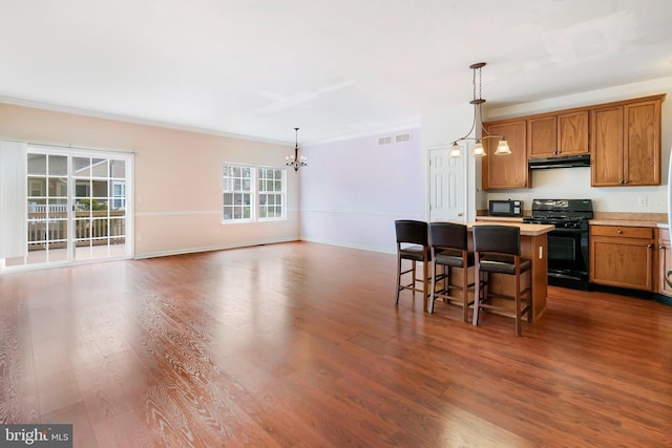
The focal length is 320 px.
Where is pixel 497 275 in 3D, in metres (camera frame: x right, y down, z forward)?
(1.73, 0.55, 3.48)

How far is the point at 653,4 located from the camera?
8.74 feet

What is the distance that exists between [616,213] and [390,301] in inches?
138

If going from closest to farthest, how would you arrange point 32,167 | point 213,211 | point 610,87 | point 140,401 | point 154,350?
1. point 140,401
2. point 154,350
3. point 610,87
4. point 32,167
5. point 213,211

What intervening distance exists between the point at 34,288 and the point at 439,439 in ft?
17.8

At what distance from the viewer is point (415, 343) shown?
274 cm

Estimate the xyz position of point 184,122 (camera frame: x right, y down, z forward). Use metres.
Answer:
(-3.14, -2.11, 6.71)

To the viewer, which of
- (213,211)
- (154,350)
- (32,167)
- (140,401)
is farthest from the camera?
(213,211)

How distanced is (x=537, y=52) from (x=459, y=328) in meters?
3.05

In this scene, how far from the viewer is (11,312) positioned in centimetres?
348

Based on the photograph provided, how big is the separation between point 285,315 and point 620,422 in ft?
8.75

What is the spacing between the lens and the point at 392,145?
7129mm

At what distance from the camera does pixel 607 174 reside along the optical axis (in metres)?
4.41

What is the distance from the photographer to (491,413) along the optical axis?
72.6 inches

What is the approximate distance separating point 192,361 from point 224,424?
849 mm

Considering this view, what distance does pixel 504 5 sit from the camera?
2.69 meters

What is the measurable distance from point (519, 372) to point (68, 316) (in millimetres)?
4196

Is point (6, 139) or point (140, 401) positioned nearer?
point (140, 401)

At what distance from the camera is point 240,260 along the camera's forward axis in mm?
6434

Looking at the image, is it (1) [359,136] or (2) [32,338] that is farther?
(1) [359,136]

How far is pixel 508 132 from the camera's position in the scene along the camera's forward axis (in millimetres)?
5215

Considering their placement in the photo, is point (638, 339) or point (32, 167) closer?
point (638, 339)

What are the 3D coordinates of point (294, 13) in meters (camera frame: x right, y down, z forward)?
(-0.36, -1.81, 2.79)
